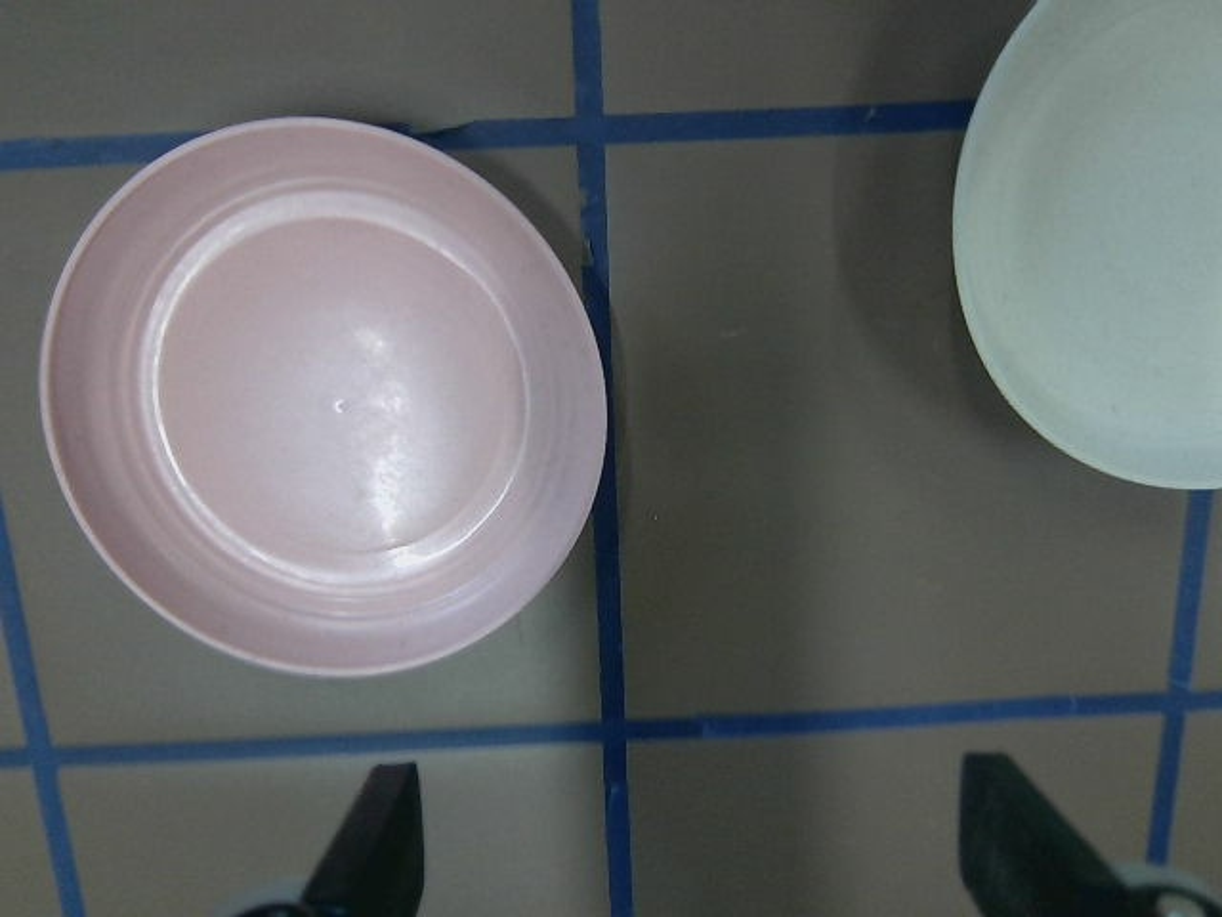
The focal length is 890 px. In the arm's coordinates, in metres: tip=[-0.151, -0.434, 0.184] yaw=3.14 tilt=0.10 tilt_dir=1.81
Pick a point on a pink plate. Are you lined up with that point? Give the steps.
Pink plate: at (325, 409)
Spot straight below the gripper: (637, 499)
Offset right in the image ≈ -0.120 m
Offset up in the image ≈ 0.040 m
Image right, in the arm's axes = (cos(yaw), sin(yaw)) = (cos(3.14), sin(3.14)) = (-1.000, 0.002)
Image up, in the arm's axes = (-sin(yaw), cos(yaw)) = (-0.002, -1.000)
Move = offset right × image right + offset up × image up = -0.120 × (-1.000, 0.002) + 0.040 × (-0.002, -1.000) = (0.120, -0.040) m
Goal = tip + move = (-0.151, -0.434) + (0.120, -0.040) = (-0.031, -0.474) m
Length of the move = √(0.120² + (-0.040)²) = 0.126 m
Lined up (within 0.02 m)? 0.126 ≥ 0.02, so no
